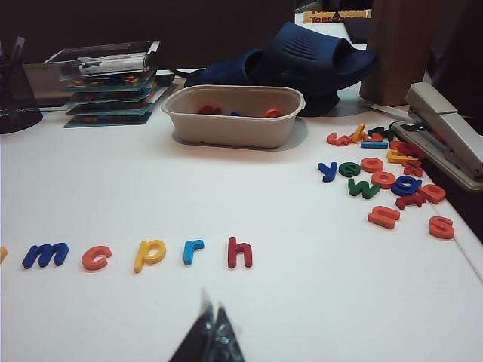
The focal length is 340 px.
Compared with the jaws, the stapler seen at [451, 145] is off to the right.
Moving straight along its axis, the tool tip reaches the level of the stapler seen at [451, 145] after 27.6 centimeters.
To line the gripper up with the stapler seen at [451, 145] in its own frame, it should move 22.3 centimeters to the right and 7.9 centimeters down.
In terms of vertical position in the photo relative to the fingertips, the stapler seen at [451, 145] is further up.
